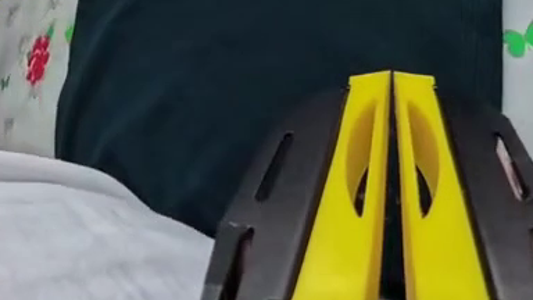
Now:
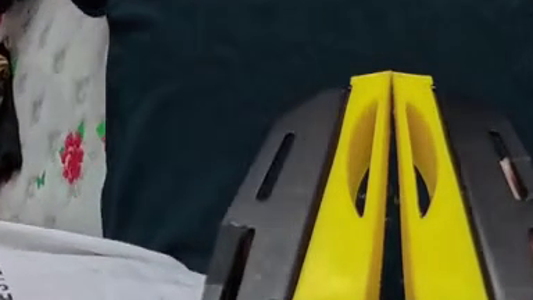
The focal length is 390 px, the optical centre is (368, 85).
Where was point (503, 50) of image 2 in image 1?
out of view
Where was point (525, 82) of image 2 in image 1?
[470, 13]
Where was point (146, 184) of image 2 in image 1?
[101, 83]
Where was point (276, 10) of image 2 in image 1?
out of view
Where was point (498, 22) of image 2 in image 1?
out of view
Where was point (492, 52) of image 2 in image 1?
out of view
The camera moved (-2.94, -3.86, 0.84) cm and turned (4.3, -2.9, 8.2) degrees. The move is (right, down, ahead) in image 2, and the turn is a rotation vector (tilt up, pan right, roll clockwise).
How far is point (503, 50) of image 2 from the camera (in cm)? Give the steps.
Match in image 1: out of view, so can't triangulate
Depth by eye ≈ 26.3 cm
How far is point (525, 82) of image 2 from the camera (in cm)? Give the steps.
Match in image 1: (470, 13)
Lens distortion: too large to triangulate
Depth by eye ≈ 25.4 cm
